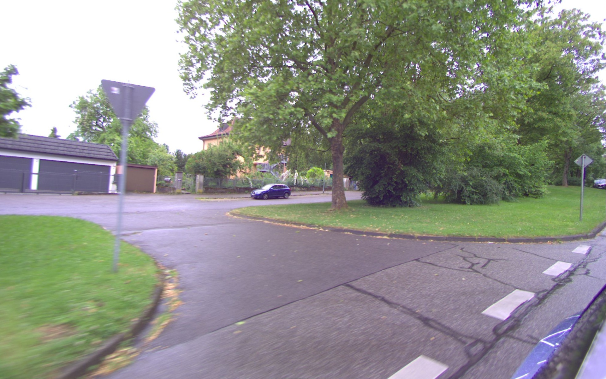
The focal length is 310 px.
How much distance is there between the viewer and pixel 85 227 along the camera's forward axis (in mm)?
10039

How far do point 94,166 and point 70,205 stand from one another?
38.7ft

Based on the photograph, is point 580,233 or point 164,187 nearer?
point 580,233

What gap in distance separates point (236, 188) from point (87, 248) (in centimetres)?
2659

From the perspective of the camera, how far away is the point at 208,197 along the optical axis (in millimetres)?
27913

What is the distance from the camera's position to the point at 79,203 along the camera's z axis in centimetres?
1910

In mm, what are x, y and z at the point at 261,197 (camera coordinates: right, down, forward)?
(-3512, 1015, 29383)

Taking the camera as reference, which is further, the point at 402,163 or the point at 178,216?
the point at 402,163

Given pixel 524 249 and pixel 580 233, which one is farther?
pixel 580 233

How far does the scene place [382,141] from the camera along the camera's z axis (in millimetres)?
18813

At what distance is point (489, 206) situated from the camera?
17848 mm

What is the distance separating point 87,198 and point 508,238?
977 inches

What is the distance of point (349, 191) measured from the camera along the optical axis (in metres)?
41.4

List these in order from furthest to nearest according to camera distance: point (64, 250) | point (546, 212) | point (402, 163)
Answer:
point (402, 163) → point (546, 212) → point (64, 250)

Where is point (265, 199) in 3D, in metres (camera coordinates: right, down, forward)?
(-3.17, 1.19, 29.51)

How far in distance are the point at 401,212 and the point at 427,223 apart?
3.53 meters

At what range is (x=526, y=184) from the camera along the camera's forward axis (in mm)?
25175

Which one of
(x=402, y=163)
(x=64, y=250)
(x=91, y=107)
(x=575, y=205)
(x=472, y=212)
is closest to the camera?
(x=64, y=250)

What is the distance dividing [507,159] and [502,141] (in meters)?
3.87

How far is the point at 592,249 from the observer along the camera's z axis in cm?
759

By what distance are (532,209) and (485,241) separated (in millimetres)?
11565

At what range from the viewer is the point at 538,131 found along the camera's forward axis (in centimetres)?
2990

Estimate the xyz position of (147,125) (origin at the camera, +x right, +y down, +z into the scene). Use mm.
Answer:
(-26452, -10055, 54687)
